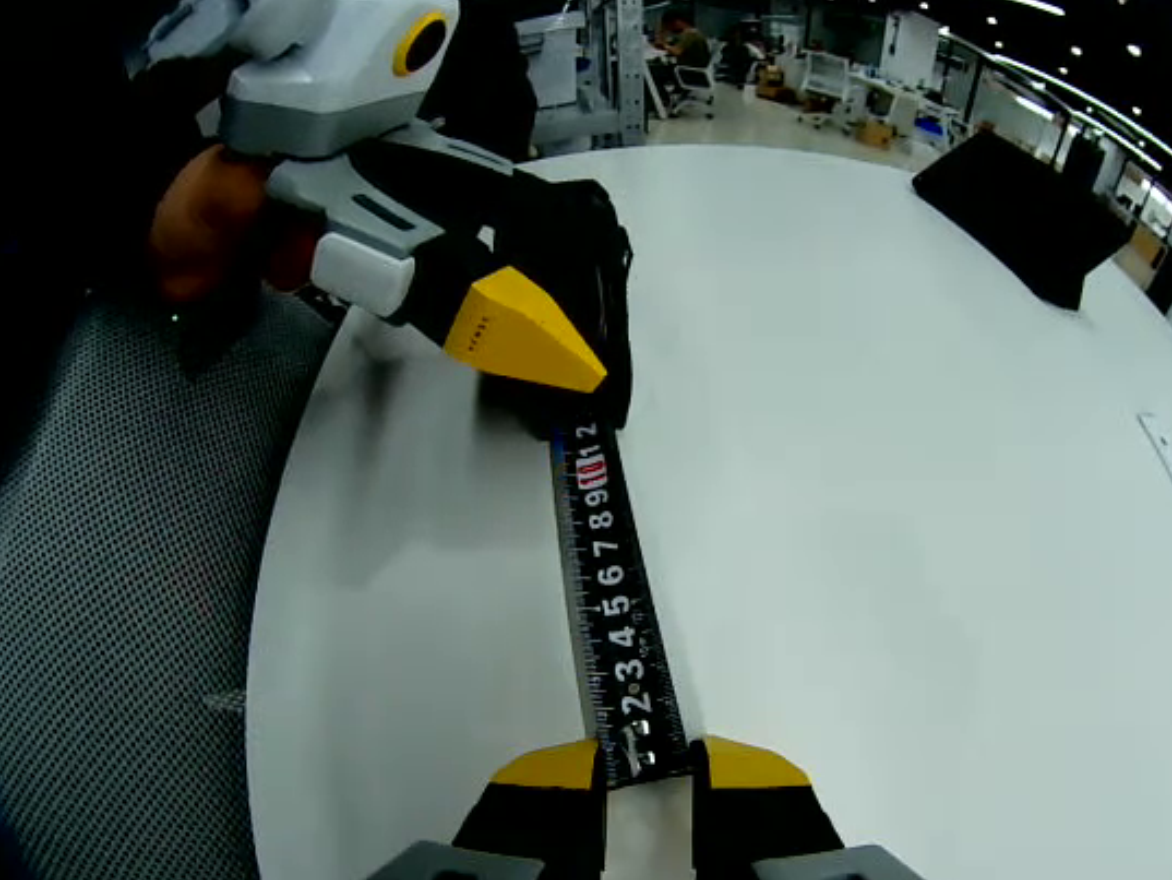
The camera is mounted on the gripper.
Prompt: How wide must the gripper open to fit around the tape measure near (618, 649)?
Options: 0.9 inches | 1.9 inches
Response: 0.9 inches

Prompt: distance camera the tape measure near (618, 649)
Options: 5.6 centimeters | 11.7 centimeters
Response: 11.7 centimeters

